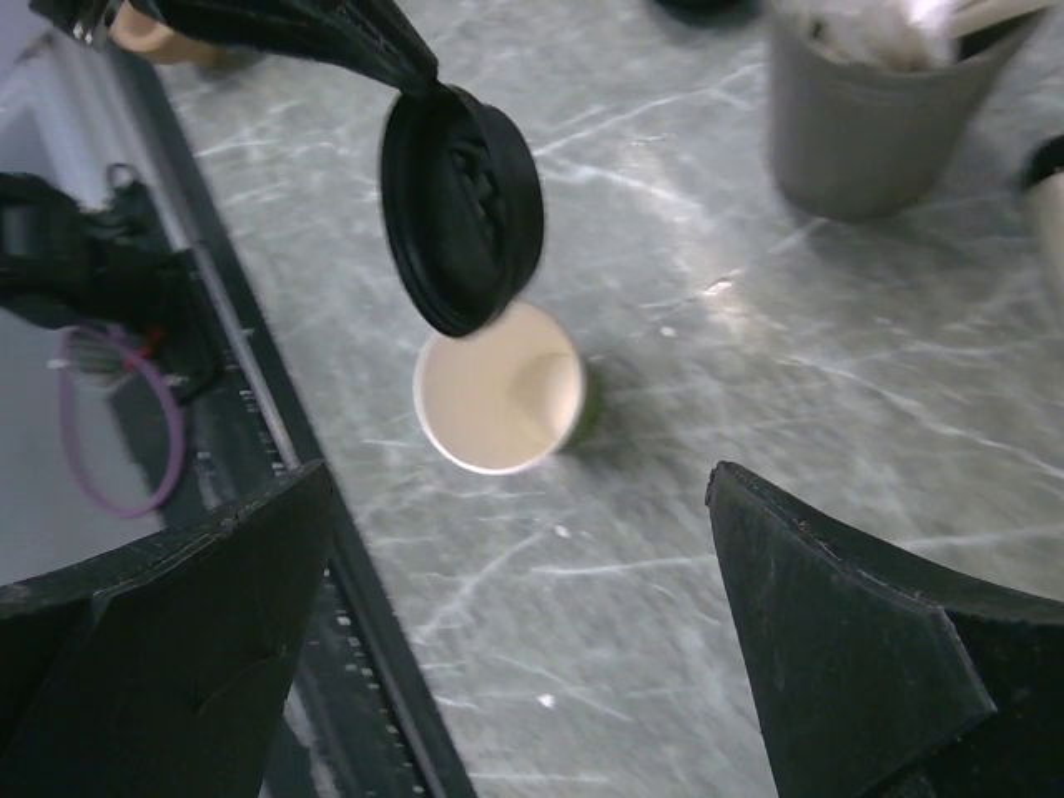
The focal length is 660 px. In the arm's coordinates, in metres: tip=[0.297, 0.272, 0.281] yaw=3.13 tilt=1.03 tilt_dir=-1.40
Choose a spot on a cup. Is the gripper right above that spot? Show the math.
Cup: at (504, 391)
Where the gripper would land: (667, 476)
Offset right in the image ~ -0.106 m
Offset up in the image ~ 0.056 m
Image right, in the arm's axes = (cos(yaw), sin(yaw)) = (cos(3.13), sin(3.13)) = (-1.000, 0.012)
Image up, in the arm's axes = (-sin(yaw), cos(yaw)) = (-0.012, -1.000)
Move = offset right * image right + offset up * image up = -0.106 * (-1.000, 0.012) + 0.056 * (-0.012, -1.000) = (0.105, -0.057) m
New position = tip + move = (0.297, 0.272) + (0.105, -0.057) = (0.402, 0.215) m
Length of the move = sqrt(0.105**2 + (-0.057)**2) = 0.119 m
Lined up (within 0.02 m)? 0.119 >= 0.02, so no
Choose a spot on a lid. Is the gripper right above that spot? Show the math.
Lid: at (459, 182)
Where the gripper would land: (667, 476)
Offset right in the image ~ -0.051 m
Offset up in the image ~ 0.110 m
Image right, in the arm's axes = (cos(yaw), sin(yaw)) = (cos(3.13), sin(3.13)) = (-1.000, 0.012)
Image up, in the arm's axes = (-sin(yaw), cos(yaw)) = (-0.012, -1.000)
Move = offset right * image right + offset up * image up = -0.051 * (-1.000, 0.012) + 0.110 * (-0.012, -1.000) = (0.050, -0.111) m
New position = tip + move = (0.297, 0.272) + (0.050, -0.111) = (0.347, 0.161) m
Length of the move = sqrt(0.050**2 + (-0.111)**2) = 0.122 m
Lined up (within 0.02 m)? 0.122 >= 0.02, so no
